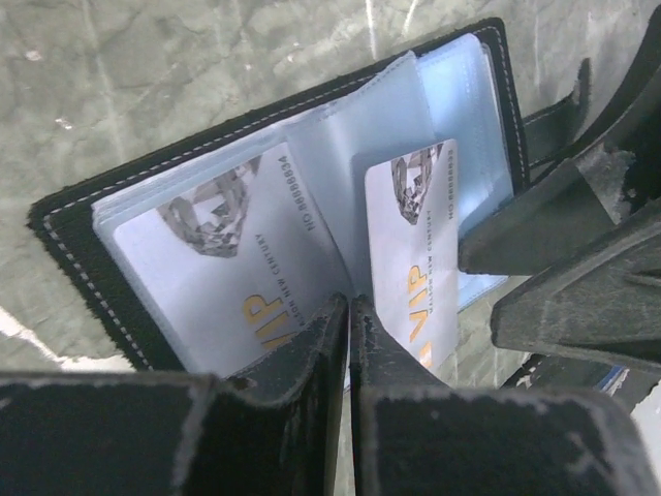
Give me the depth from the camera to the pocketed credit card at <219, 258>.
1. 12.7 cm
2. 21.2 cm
1

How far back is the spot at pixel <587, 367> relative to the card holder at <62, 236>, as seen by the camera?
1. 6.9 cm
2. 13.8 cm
2

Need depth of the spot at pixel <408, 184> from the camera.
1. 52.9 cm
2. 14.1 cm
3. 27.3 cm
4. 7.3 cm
2

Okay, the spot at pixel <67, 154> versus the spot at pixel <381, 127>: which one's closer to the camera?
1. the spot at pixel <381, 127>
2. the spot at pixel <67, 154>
2

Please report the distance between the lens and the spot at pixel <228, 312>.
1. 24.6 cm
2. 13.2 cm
2

